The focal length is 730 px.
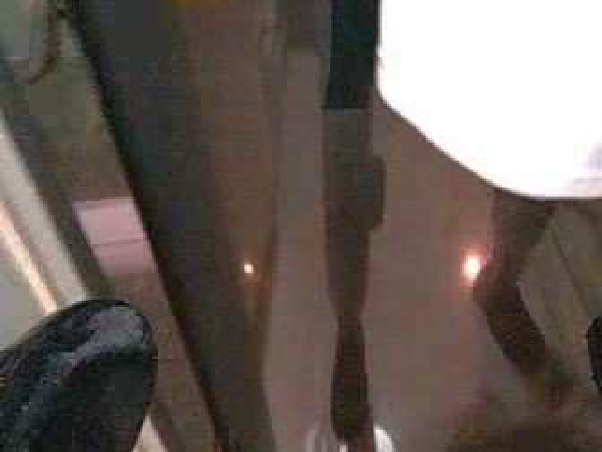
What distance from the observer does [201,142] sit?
316 millimetres

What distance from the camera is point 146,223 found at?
1.148 ft

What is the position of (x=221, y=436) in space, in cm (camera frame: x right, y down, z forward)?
(-5.5, 14.5, 49.8)

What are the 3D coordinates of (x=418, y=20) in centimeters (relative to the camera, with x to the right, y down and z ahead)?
(3.9, -6.8, 24.3)

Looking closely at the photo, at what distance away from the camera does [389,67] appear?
0.26 metres

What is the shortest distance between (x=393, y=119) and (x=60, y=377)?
252 mm

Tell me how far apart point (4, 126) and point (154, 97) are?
0.191 feet

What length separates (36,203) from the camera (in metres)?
0.30

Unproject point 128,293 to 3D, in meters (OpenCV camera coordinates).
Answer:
(-0.090, 0.036, 0.383)

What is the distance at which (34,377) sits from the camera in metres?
0.07

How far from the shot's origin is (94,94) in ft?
0.98

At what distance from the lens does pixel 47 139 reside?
1.009 feet

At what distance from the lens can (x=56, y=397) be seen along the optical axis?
0.230 ft

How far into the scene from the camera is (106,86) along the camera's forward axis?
0.29m
